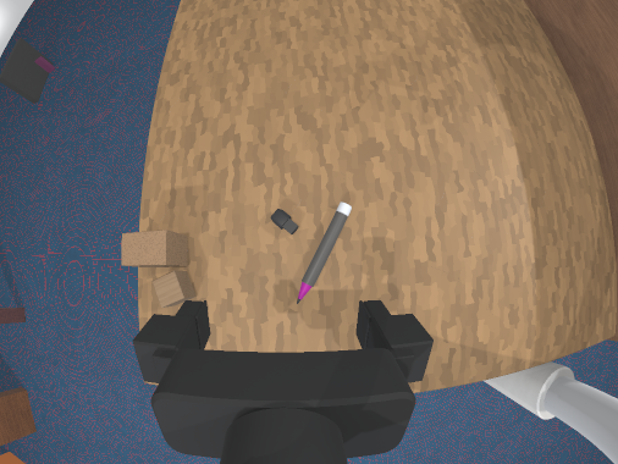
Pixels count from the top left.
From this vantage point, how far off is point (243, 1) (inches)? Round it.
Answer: It's 18 in away.
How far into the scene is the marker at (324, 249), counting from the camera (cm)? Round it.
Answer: 36 cm or so.
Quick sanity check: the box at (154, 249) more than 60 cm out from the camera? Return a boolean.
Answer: False
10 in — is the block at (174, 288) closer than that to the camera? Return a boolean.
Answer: False
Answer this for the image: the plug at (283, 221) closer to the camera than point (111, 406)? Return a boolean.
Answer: True
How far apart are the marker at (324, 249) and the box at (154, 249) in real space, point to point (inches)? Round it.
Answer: It's about 8 in.
